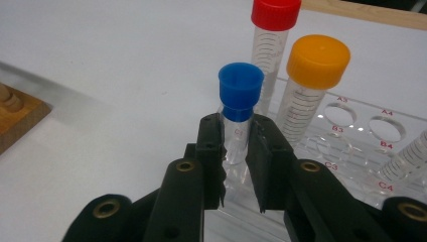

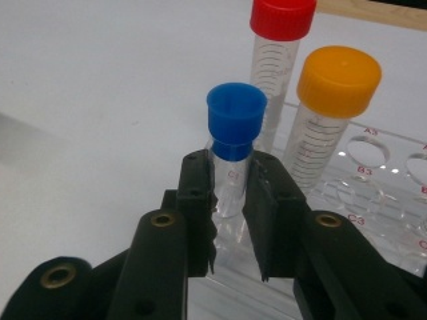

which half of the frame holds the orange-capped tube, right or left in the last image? right
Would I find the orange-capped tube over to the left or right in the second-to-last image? right
